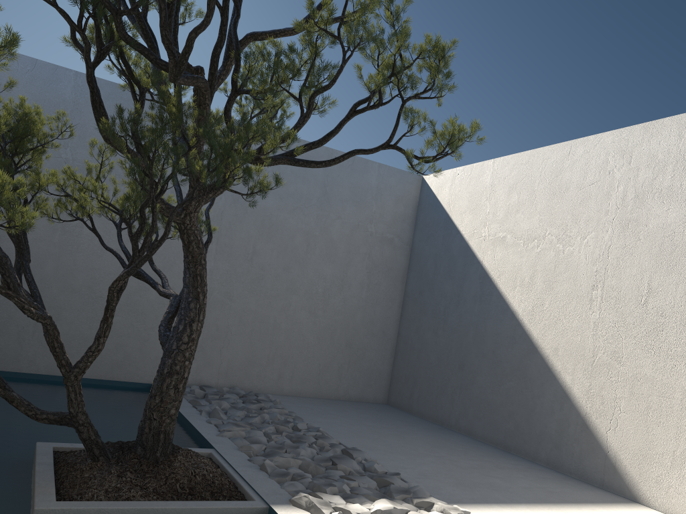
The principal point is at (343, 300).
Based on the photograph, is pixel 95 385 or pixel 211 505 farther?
pixel 95 385

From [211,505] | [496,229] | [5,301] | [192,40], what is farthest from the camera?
[496,229]

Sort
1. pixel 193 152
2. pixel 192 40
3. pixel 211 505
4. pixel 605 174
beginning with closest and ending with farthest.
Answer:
pixel 192 40 < pixel 193 152 < pixel 211 505 < pixel 605 174

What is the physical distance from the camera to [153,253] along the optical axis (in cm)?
244

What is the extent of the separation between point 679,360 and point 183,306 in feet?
10.6

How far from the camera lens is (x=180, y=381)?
2.89 m

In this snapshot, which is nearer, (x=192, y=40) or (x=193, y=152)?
(x=192, y=40)

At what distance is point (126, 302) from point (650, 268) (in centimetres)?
449

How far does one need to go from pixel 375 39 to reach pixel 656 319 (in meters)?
3.06

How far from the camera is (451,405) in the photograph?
19.6 feet

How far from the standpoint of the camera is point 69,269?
5.40m

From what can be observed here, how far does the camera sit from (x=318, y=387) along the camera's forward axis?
660 cm

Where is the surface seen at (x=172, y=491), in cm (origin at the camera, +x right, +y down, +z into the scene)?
(-80, 90, 278)

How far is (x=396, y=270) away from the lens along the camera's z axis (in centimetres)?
698

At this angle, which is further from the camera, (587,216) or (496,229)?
(496,229)

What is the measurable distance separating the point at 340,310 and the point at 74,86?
11.2 feet

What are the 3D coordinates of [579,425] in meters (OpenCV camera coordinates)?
(1.83, 0.97, 4.59)

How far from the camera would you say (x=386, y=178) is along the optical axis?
22.5 ft

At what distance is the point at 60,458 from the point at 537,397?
12.0ft

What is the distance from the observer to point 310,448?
3.99 metres

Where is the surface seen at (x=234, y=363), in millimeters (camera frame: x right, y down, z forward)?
(-1122, 655, 6145)

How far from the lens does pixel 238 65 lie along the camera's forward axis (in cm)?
254

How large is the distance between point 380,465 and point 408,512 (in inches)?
36.2
